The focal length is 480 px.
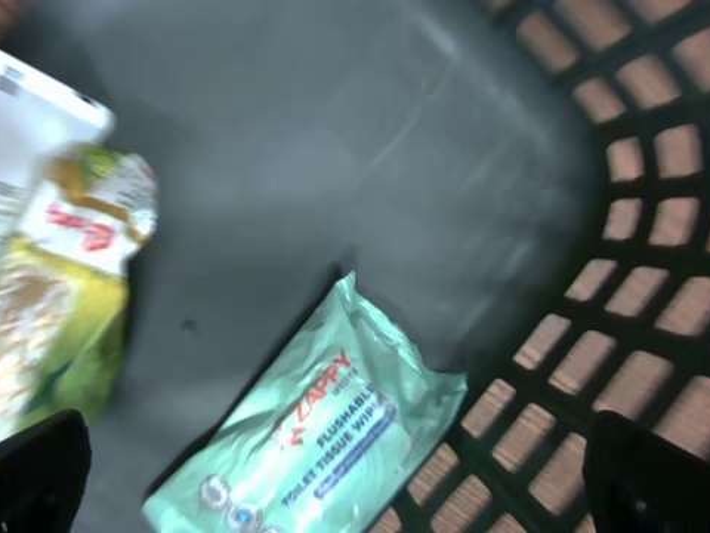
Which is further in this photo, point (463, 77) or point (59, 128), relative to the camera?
point (463, 77)

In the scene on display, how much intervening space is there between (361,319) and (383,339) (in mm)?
13

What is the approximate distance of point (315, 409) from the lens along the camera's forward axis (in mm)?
190

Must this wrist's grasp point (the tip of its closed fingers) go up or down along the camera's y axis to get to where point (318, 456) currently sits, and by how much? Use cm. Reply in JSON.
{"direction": "down", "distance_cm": 4.2}

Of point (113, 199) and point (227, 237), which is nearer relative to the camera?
point (113, 199)

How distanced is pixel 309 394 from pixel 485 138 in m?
0.136

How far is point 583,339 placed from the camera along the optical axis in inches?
7.50

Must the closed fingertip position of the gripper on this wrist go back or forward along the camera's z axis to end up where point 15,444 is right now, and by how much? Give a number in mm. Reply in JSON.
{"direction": "back", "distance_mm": 22}

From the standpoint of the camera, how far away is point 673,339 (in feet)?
0.533

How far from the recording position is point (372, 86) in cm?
20.7

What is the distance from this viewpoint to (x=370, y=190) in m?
0.212

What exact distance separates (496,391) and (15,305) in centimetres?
18.0

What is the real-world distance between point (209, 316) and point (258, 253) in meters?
0.034

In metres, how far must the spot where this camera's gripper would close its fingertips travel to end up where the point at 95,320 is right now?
0.091

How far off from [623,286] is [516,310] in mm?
46

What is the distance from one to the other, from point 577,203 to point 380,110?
3.91 inches

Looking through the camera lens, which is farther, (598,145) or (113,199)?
(598,145)

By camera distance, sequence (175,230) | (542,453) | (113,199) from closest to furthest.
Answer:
(113,199)
(542,453)
(175,230)

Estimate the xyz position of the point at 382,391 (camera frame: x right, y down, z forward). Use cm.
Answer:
(1.1, 5.0, 19.2)

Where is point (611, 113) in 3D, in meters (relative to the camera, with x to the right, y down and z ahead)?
(0.103, -0.062, 0.199)

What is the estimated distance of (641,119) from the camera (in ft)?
0.621

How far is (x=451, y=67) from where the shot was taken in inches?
8.36

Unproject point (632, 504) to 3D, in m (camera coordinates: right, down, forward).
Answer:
(0.043, 0.037, 0.076)

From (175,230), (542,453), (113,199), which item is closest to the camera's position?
(113,199)

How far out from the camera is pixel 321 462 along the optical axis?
191mm

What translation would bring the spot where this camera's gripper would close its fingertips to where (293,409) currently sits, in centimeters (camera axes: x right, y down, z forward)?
(-1.8, 2.3, 9.6)

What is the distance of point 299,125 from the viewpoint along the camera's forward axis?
0.202 m
